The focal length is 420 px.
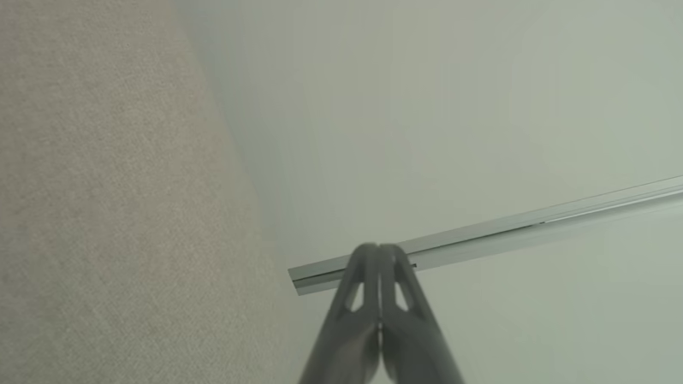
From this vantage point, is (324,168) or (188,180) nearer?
(188,180)

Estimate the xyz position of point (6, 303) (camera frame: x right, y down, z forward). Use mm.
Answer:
(-124, 41, 161)

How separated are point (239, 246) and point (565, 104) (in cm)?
60.8

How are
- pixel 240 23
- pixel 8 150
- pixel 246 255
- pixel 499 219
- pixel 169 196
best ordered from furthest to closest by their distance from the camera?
pixel 499 219 → pixel 240 23 → pixel 246 255 → pixel 169 196 → pixel 8 150

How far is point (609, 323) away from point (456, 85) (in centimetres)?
63.0

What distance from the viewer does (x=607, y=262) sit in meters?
0.79

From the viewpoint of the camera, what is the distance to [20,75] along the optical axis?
206mm

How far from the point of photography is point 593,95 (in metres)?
0.68

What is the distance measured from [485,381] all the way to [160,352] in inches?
34.62

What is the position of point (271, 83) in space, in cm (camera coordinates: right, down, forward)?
(-11.0, -17.5, 70.9)

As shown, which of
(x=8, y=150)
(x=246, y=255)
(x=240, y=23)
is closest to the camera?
(x=8, y=150)

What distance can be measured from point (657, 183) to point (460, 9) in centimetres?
48.5

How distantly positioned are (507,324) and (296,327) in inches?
24.74

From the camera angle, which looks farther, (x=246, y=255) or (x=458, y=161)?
(x=458, y=161)

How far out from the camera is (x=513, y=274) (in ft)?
2.69

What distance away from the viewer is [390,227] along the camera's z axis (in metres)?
0.79

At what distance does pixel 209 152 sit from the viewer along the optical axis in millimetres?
353

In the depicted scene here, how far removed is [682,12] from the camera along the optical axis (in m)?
0.61

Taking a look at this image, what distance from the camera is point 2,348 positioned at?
0.15 metres

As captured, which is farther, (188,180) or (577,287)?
(577,287)

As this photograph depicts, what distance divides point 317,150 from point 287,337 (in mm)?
424

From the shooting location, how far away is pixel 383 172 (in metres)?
0.75

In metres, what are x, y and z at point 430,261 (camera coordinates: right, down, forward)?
(0.181, 0.139, 0.819)
